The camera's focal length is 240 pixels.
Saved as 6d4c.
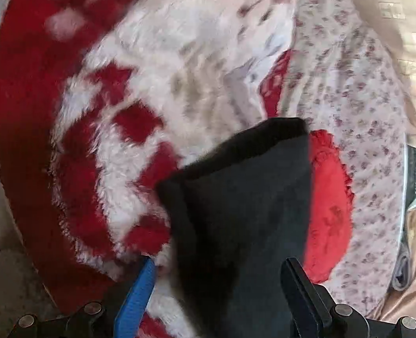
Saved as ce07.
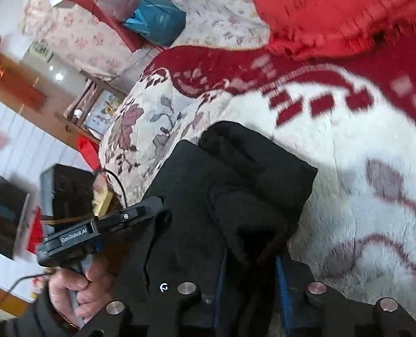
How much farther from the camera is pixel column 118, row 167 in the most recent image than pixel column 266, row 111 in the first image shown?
14.9 cm
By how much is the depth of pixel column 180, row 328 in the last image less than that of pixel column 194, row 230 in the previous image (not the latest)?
7.0 cm
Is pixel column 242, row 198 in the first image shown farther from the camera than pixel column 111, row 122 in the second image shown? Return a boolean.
false
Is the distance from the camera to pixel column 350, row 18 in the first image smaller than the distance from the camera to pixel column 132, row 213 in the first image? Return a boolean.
false
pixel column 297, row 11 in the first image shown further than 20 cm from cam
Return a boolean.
true
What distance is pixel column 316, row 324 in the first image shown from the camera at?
about 6.5 cm
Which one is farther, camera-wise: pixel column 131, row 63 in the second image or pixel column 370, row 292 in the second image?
pixel column 131, row 63 in the second image
